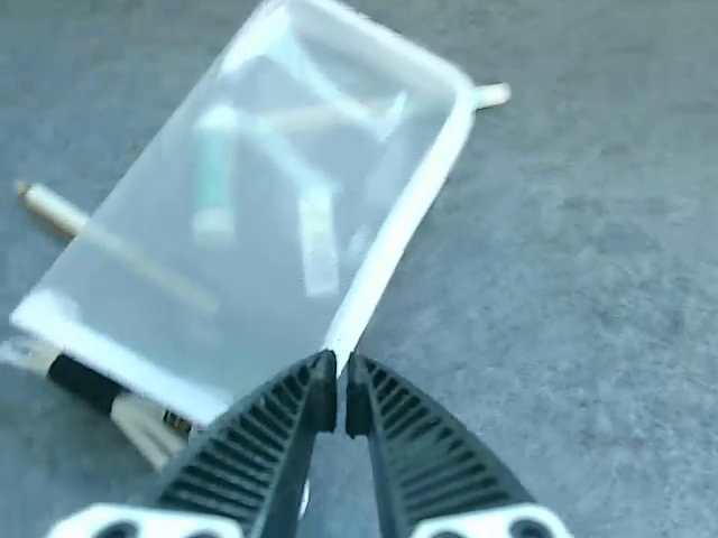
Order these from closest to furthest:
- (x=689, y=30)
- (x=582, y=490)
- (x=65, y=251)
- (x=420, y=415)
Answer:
(x=420, y=415) < (x=582, y=490) < (x=65, y=251) < (x=689, y=30)

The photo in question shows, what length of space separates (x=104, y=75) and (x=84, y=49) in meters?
0.028

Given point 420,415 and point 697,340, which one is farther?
point 697,340

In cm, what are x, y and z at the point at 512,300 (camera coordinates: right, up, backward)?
(6.3, -1.4, -23.0)

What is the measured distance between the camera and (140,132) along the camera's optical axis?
0.275m

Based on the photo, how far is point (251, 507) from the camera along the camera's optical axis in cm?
8.0

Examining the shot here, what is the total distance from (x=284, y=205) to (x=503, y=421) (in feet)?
0.446

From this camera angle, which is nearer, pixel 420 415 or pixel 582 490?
pixel 420 415

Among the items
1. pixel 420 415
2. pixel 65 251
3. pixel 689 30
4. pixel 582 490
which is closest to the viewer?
pixel 420 415

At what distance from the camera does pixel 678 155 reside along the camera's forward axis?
0.851ft

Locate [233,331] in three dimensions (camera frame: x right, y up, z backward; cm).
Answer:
(-5.9, -2.6, -21.5)

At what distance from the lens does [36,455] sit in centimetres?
20.9

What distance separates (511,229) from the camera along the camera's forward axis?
0.245 meters

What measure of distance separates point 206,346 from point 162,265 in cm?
4.7

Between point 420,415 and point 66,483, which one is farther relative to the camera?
point 66,483

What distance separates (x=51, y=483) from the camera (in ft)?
0.672

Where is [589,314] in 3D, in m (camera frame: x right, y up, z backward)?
(0.097, -0.020, -0.227)

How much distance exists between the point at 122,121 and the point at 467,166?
18.9 centimetres

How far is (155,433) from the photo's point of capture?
8.27 inches

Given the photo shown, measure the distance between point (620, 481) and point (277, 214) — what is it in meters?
0.182

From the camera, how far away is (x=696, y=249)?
9.37 inches

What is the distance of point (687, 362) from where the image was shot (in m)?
0.217

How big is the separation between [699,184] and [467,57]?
14.0 centimetres
